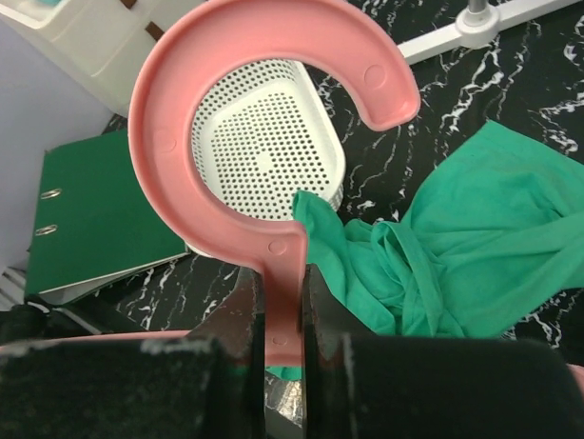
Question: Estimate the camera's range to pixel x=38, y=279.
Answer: Approx. 60.3cm.

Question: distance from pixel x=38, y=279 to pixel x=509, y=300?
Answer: Approx. 67.2cm.

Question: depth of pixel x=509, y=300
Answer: Approx. 35.2cm.

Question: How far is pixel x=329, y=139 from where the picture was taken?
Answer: Approx. 48.1cm.

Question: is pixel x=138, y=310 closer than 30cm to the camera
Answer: No.

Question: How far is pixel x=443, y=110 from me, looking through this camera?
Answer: Approx. 52.2cm.

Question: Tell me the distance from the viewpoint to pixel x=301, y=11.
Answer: Approx. 8.7cm.

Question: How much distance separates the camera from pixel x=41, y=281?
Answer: Approx. 60.0cm.

